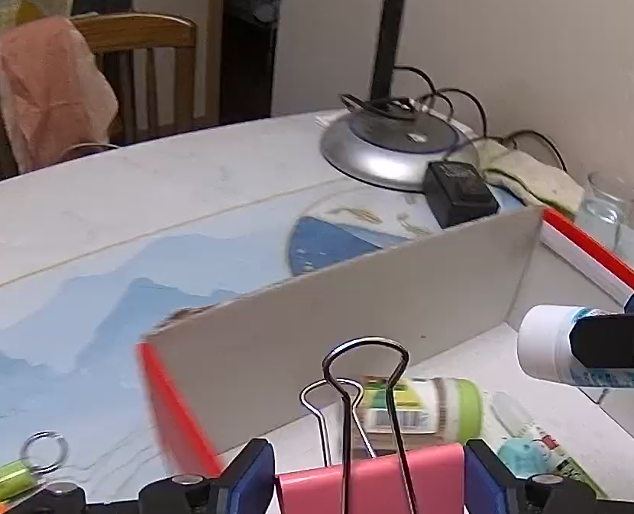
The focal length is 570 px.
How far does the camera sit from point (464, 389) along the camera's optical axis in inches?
12.40

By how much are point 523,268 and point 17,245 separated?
0.429m

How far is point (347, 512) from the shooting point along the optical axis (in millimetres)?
130

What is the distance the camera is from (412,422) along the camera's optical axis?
0.303 meters

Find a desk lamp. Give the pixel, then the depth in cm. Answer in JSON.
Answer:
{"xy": [395, 143], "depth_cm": 61.0}

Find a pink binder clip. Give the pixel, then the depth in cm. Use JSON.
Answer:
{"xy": [373, 509], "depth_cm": 13.1}

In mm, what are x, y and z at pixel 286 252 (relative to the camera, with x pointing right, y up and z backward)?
(-26, 4, -487)

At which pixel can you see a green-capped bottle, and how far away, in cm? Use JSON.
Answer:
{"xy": [425, 410], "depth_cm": 30.5}

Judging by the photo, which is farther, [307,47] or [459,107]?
[307,47]

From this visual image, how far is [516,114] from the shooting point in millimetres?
753

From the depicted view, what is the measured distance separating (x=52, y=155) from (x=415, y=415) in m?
1.002

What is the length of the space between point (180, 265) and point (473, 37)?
563mm

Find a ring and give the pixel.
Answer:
(58, 446)

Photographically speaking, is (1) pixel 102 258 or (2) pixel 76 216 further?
(2) pixel 76 216

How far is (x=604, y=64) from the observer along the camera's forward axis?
61.6 centimetres

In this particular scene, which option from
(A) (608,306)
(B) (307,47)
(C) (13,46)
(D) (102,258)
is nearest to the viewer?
(A) (608,306)

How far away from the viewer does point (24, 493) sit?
0.924ft

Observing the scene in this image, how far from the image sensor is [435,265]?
34.0cm

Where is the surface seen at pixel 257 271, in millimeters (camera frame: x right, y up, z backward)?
(-49, -12, -463)

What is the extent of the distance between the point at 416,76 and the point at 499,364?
0.614 meters

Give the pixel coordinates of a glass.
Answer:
[605,208]

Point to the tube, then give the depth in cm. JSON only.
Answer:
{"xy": [548, 342], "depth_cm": 18.0}

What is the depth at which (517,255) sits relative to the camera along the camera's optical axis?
1.268 ft
